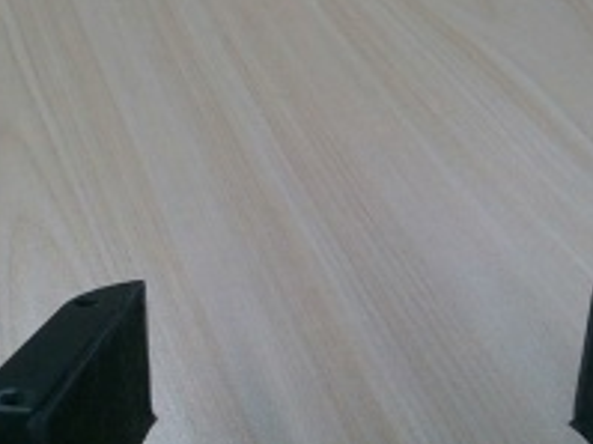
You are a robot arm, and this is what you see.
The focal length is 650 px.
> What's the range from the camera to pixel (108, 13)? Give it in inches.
Its depth is about 9.8 inches.
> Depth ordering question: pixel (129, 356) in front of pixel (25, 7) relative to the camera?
yes
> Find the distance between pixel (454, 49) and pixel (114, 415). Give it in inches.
Straight line: 7.0 inches.
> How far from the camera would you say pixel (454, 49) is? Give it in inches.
Roughly 8.7 inches.
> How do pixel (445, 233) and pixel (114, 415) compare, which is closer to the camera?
Pixel (114, 415) is the nearer one.
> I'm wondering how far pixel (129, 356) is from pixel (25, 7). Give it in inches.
That's roughly 8.3 inches.
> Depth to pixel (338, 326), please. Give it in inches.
Roughly 6.3 inches.
